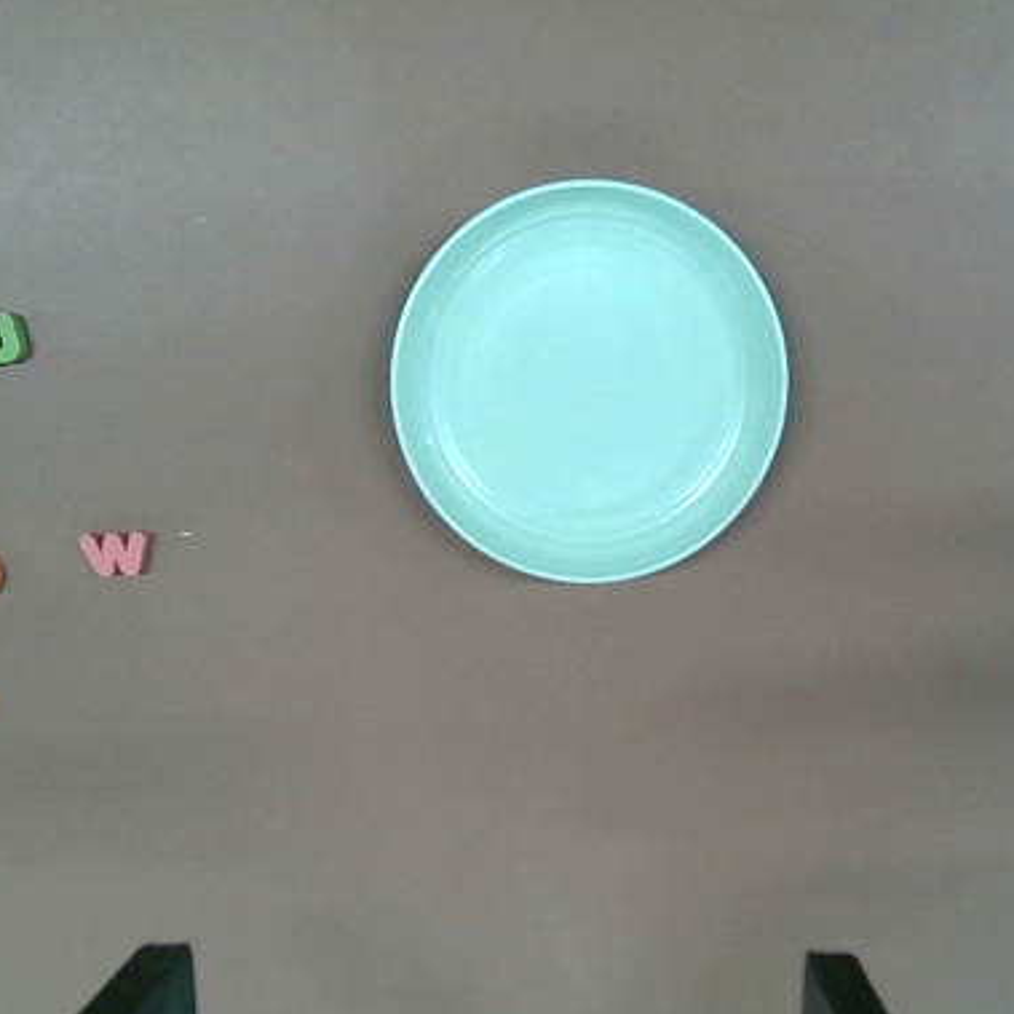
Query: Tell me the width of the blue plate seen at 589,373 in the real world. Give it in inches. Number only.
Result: 7.8
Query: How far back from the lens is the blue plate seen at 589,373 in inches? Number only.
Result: 21.1
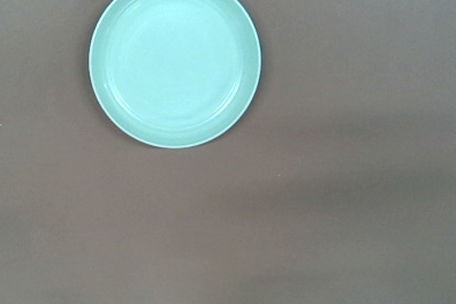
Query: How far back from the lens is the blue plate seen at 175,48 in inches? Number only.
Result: 20.9
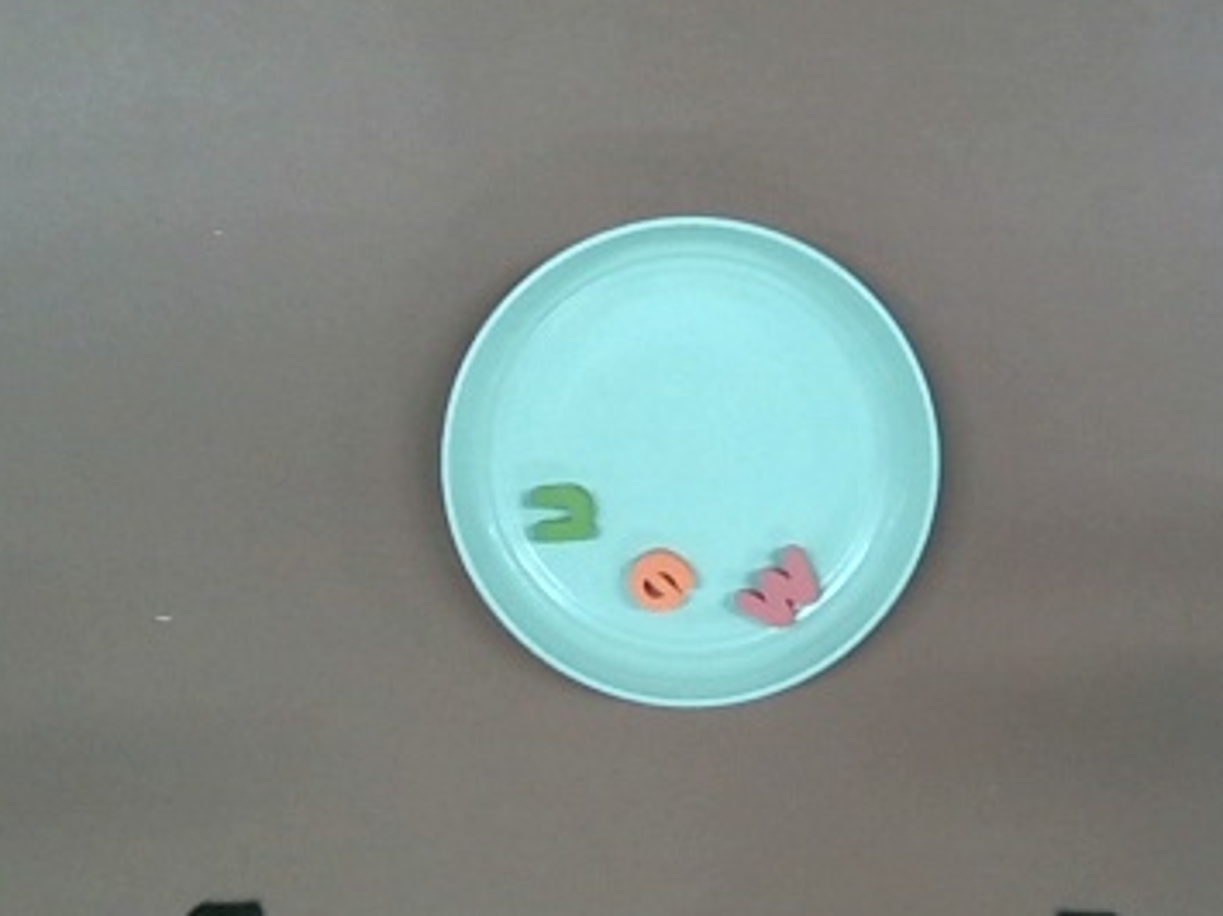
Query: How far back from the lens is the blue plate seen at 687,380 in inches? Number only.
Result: 21.7
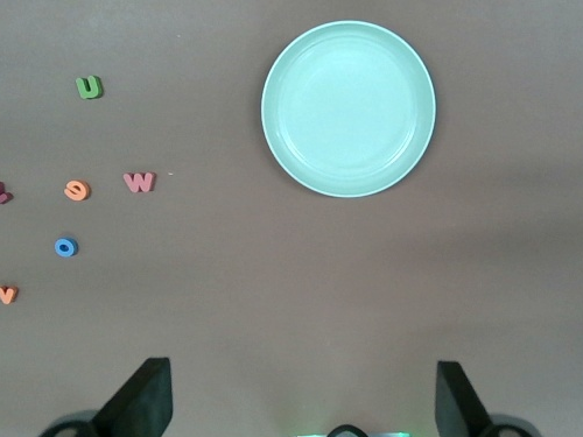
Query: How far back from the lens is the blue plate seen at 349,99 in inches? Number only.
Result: 20.9
